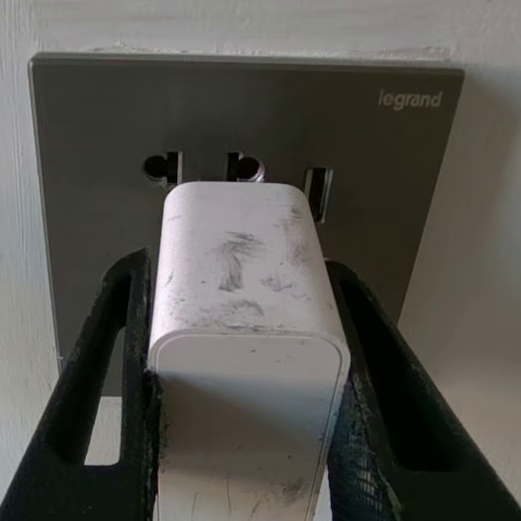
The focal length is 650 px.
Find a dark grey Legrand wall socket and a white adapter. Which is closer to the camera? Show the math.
Dark grey Legrand wall socket: at (151, 121), depth ≈ 13.5 cm
White adapter: at (248, 341), depth ≈ 9.2 cm
Compare the depths: 9.2 < 13.5
Answer: white adapter
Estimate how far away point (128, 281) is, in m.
0.119
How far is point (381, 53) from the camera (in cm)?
13.6
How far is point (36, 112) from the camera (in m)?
0.133
